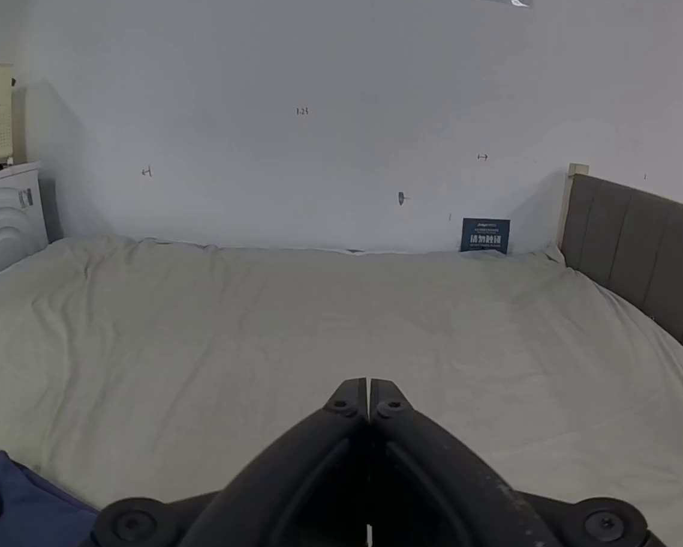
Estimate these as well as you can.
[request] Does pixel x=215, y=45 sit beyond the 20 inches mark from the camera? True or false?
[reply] true
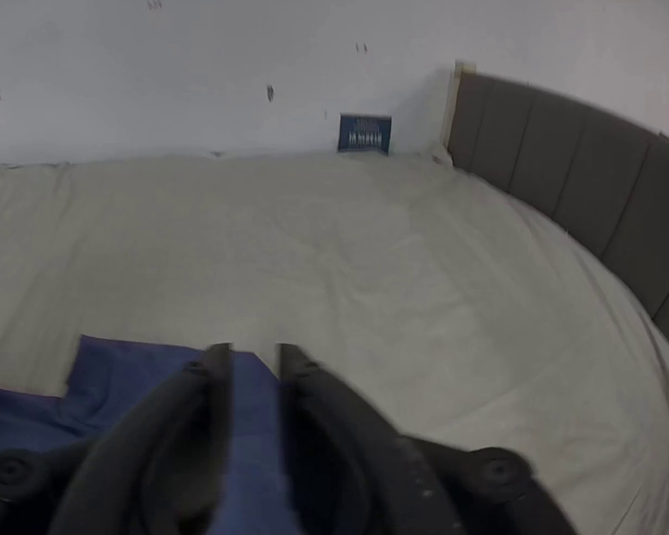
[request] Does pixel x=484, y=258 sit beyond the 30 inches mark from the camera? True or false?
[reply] false
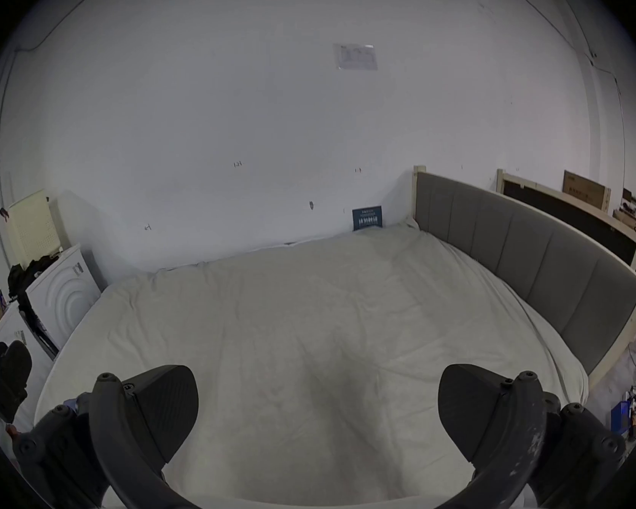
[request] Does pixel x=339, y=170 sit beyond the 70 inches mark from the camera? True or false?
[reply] false
